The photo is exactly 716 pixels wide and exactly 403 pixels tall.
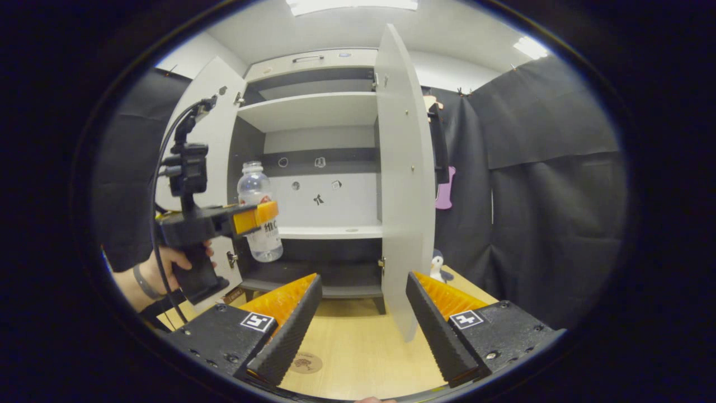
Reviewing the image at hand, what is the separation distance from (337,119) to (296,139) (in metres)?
0.207

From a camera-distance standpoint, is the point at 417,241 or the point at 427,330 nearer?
the point at 427,330

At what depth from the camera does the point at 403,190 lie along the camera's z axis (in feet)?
0.980

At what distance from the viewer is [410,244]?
0.268 m

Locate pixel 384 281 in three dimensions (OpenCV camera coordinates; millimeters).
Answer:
(77, 249, 477)

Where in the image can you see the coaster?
[305,362]

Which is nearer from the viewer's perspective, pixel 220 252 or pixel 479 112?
pixel 220 252

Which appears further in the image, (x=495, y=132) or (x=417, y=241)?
(x=495, y=132)

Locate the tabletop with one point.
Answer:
[358,358]

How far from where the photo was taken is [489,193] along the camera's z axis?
909 millimetres

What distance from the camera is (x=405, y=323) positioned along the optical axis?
268 mm

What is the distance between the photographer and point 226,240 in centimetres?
42.4

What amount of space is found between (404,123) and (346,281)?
1.851 feet

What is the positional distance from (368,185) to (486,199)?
799 mm

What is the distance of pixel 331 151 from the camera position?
68.3 cm

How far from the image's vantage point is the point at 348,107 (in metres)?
0.496

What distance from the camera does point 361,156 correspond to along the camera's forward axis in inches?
27.09

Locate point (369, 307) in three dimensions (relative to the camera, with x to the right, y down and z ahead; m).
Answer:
(0.041, 0.427, 0.564)

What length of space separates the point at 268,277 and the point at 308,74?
0.837 metres
